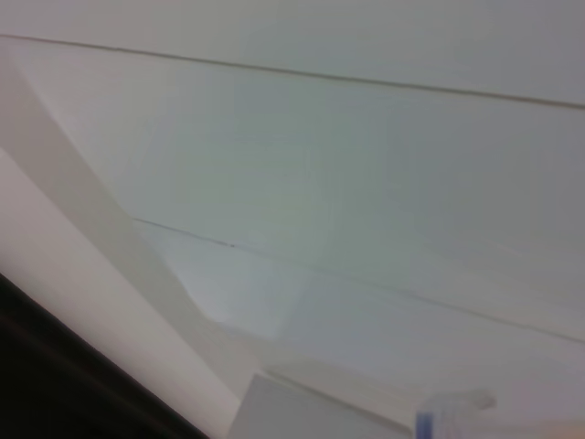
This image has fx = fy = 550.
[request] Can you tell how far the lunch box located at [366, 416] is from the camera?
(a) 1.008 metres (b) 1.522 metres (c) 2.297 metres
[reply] (b)
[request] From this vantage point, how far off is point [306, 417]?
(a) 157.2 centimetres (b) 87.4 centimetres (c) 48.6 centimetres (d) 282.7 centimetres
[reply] (a)
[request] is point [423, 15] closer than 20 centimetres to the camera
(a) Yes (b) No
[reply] (b)
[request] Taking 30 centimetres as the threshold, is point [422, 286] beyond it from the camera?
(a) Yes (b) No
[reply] (a)
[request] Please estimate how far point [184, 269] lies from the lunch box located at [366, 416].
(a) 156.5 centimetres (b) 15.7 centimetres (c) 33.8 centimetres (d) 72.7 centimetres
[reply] (d)
